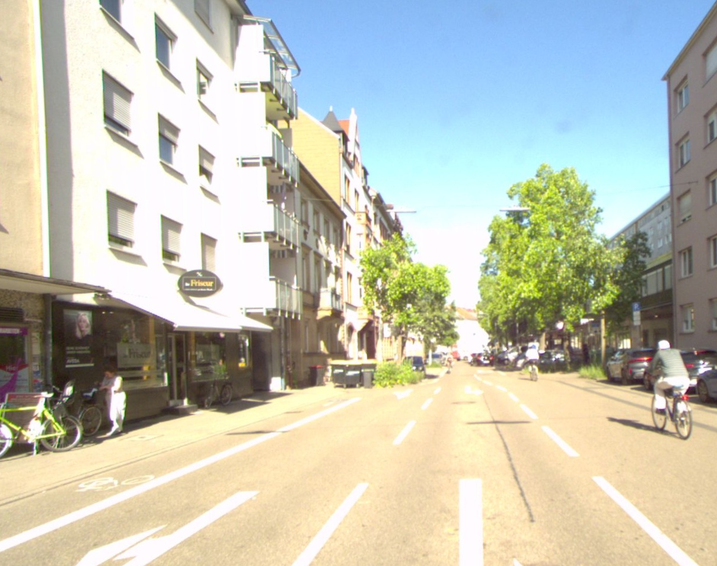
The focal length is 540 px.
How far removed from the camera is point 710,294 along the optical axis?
21.7 m

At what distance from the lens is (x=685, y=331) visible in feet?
81.3

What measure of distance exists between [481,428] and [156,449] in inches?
256

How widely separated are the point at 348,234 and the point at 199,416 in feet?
82.5

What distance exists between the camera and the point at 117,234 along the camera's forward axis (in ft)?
47.9

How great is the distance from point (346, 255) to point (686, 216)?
71.1 feet

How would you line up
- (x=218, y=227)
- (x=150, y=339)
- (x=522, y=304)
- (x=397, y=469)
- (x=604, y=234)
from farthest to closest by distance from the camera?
(x=522, y=304)
(x=604, y=234)
(x=218, y=227)
(x=150, y=339)
(x=397, y=469)

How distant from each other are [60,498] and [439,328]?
147 ft

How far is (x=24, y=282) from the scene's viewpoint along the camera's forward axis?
10.1 meters

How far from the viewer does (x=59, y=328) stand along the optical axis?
40.0 feet

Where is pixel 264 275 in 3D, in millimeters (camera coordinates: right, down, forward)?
(-3120, -138, 20870)

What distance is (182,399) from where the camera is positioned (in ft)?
65.7

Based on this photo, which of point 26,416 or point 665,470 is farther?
point 26,416

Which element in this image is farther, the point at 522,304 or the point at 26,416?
the point at 522,304

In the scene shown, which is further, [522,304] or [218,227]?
[522,304]

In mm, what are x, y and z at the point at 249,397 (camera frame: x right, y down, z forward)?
(-3855, 4426, 21137)

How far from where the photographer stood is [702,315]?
22.5 metres

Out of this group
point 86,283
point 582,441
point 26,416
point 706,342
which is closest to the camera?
point 582,441

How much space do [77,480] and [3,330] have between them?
3572 millimetres

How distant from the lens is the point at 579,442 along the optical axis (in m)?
8.80

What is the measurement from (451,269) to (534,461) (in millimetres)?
22463

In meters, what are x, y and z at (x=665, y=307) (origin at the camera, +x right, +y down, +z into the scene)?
(16.85, 1.23, 26.97)

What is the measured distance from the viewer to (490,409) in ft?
47.1
